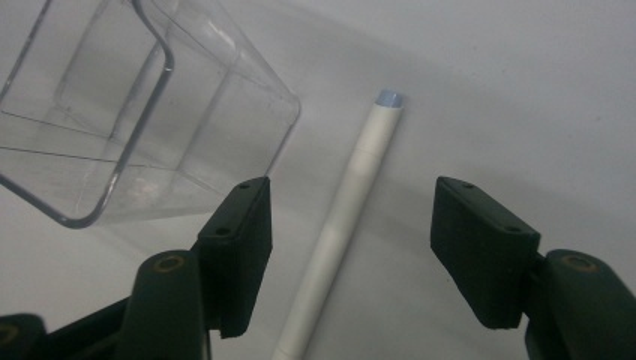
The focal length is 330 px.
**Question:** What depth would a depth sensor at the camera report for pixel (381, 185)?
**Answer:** It's about 14.5 cm away.

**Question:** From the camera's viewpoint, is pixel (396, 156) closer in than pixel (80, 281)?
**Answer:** yes

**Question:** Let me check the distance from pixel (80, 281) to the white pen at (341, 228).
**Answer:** Roughly 13.9 cm in a straight line.

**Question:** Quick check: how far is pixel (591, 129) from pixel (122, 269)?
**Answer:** The distance is about 22.2 cm.

